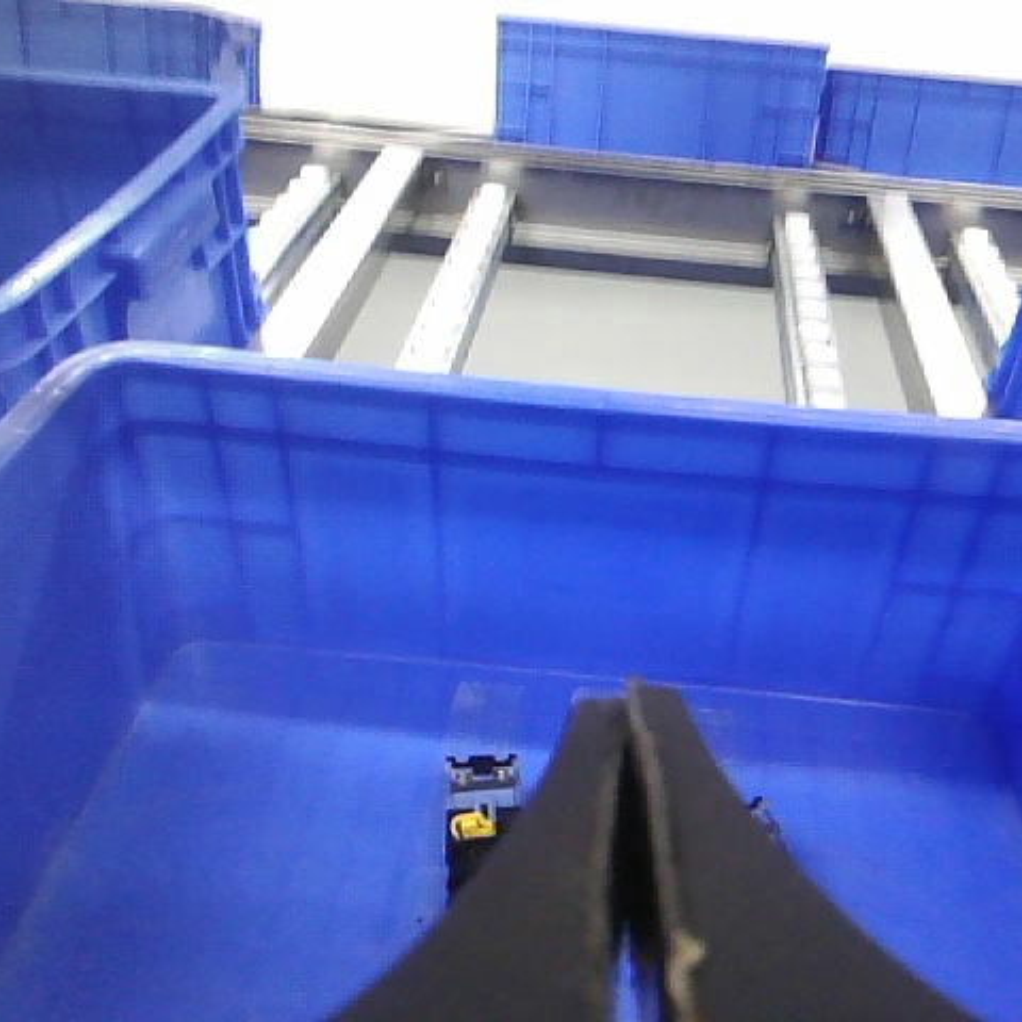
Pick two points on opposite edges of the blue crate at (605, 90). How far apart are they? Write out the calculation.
Physical size ≈ 42.7 cm
Edge pixels: (498, 79), (816, 108)
Size in the image = √((816 - 498)² + (108 - 79)²) = 319 px
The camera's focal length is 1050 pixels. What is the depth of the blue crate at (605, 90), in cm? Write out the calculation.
Distance from the camera = focal length · physical size / size in the image = 1050 · 42.7 / 319 = 140.5 cm
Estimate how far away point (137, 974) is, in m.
0.388
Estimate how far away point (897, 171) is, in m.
1.748
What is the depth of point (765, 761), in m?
0.486
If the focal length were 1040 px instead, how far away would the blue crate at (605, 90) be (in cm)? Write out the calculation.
Distance from the camera = focal length · physical size / size in the image = 1040 · 42.7 / 319 = 139.2 cm
